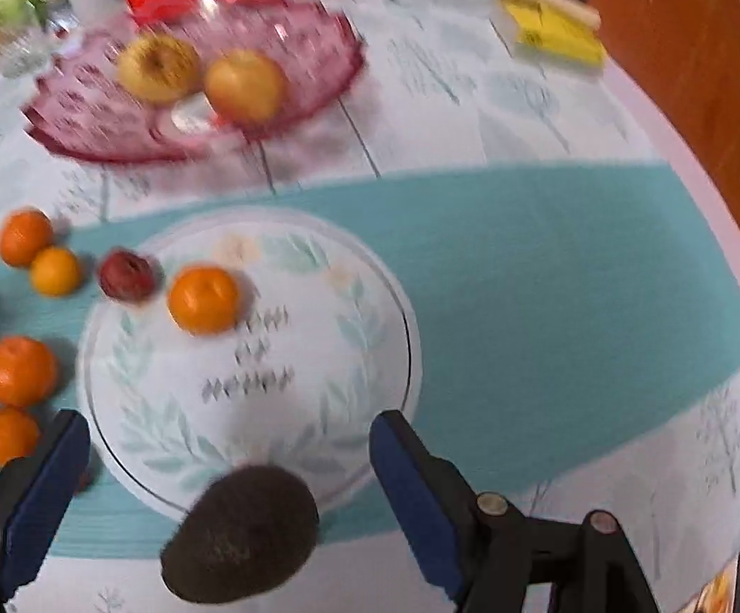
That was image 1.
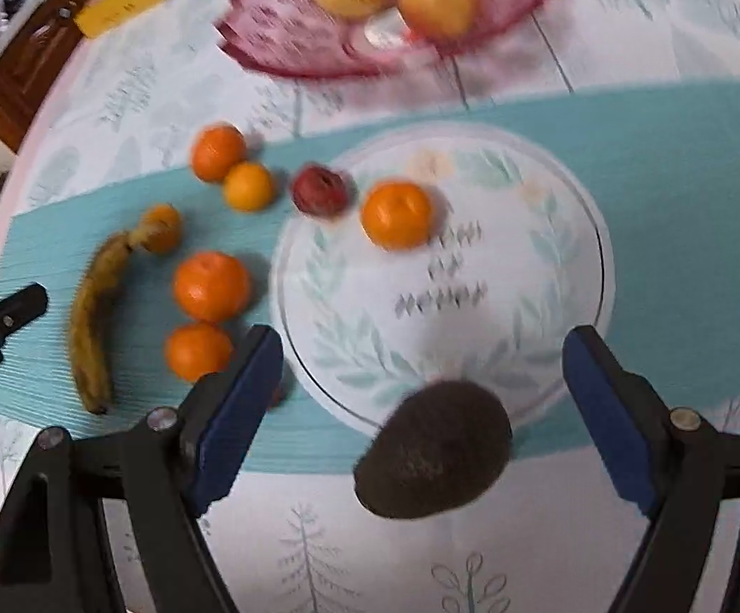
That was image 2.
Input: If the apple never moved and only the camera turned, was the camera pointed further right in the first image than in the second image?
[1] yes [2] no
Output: [1] yes
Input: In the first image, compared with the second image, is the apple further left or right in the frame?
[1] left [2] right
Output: [1] left
